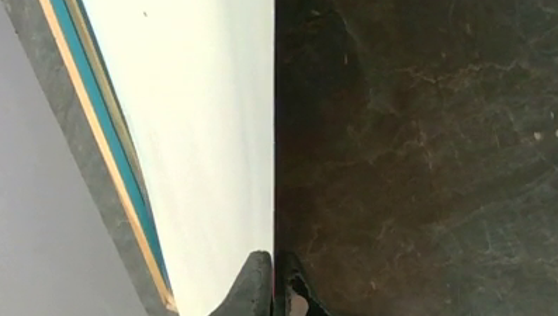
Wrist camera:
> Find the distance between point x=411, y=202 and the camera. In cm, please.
24.1 centimeters
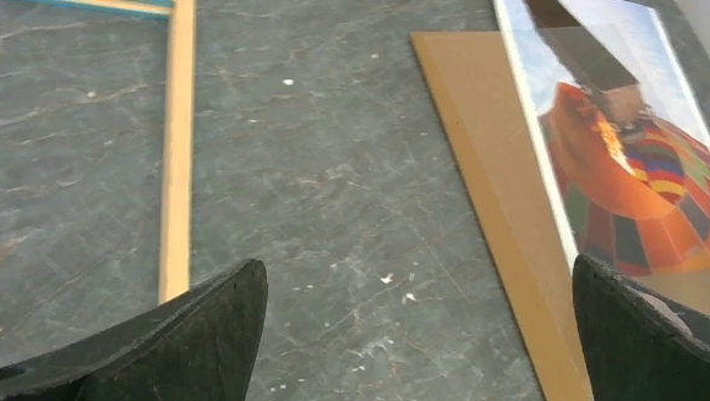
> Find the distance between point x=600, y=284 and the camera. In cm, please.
11.8 centimeters
